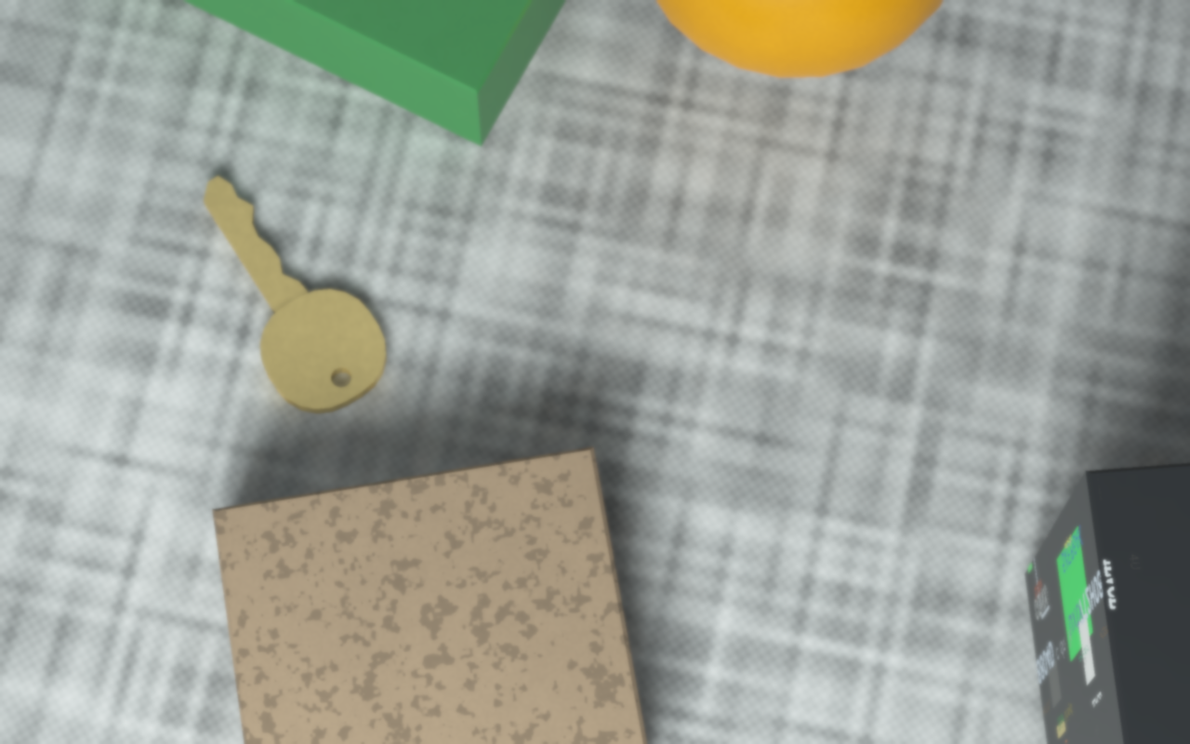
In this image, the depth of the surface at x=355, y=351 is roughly 56 cm.
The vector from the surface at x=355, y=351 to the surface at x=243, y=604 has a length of 6 cm.
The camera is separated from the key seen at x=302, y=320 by 56 cm.
